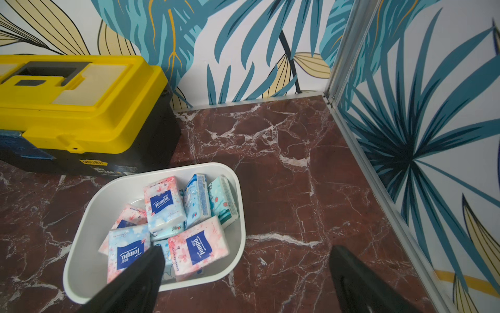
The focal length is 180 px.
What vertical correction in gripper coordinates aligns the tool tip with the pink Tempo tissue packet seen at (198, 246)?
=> down: 12.9cm
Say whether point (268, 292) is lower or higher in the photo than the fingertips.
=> lower
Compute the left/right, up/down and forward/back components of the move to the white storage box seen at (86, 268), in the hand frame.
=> left: 22.6cm, down: 15.7cm, forward: 9.0cm
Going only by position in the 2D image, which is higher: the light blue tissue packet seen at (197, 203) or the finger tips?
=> the light blue tissue packet seen at (197, 203)
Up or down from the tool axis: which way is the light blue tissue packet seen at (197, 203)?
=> down
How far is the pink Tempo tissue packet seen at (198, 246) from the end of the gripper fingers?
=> about 17.8cm
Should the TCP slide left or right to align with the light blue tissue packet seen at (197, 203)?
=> left
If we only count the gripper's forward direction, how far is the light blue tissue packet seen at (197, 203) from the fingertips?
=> about 15.6cm
